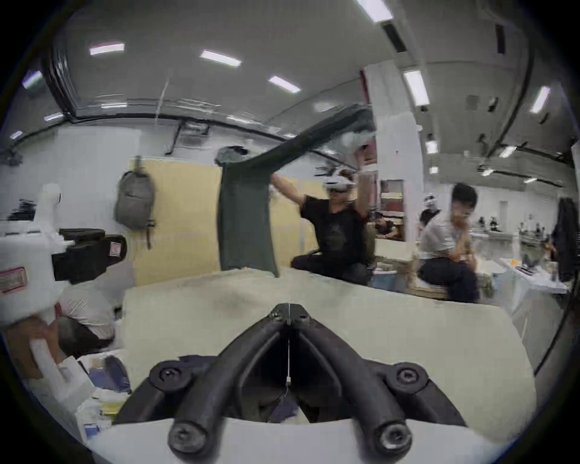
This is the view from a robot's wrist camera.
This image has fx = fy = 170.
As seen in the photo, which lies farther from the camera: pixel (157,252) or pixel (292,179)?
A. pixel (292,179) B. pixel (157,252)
A.

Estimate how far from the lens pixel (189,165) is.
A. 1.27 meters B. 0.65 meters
A.

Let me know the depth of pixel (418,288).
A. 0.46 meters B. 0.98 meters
B.

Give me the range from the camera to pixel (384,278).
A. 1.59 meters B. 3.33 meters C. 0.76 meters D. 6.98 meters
A.

